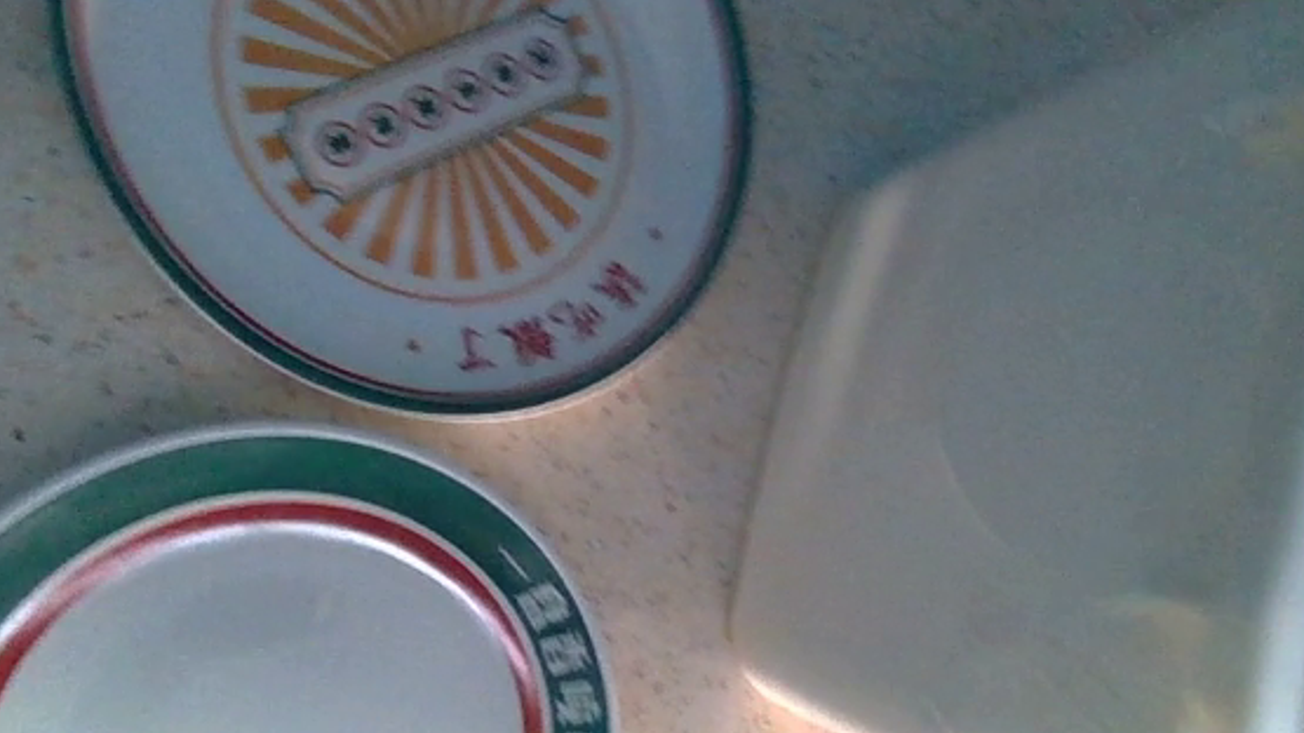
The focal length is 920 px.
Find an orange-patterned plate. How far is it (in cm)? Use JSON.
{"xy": [433, 165], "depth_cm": 24.4}
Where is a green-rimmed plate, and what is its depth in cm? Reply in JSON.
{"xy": [301, 612], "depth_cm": 23.5}
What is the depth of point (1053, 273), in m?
0.202
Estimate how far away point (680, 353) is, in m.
0.288
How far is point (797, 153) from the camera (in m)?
0.303
